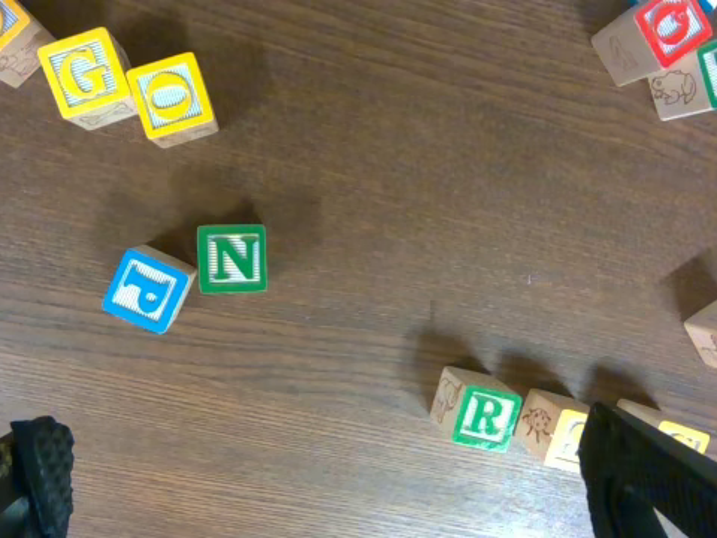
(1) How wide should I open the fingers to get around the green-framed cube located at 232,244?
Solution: I'd say 3 cm.
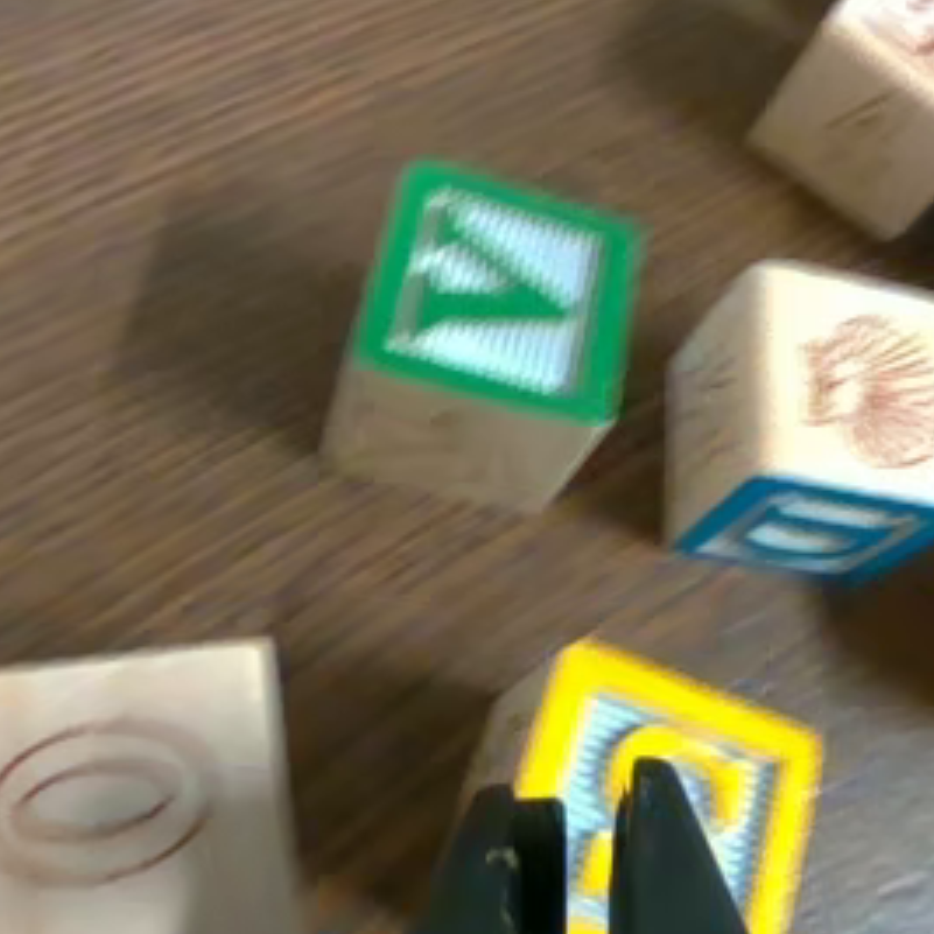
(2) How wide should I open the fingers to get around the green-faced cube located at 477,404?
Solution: I'd say 3 cm.
